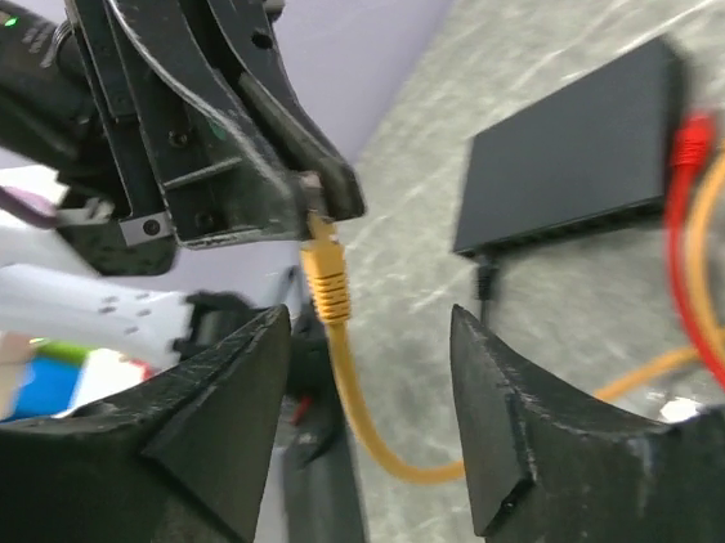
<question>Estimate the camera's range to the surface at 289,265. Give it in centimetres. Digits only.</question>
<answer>78.5</answer>
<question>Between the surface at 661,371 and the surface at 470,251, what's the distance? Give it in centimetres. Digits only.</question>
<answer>15.3</answer>
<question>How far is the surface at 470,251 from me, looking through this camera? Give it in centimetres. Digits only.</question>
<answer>35.6</answer>
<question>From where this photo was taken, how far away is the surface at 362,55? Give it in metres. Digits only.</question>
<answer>0.640</answer>
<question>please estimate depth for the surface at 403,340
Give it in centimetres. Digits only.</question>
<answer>43.1</answer>
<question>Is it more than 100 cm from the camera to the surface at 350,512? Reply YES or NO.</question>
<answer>NO</answer>
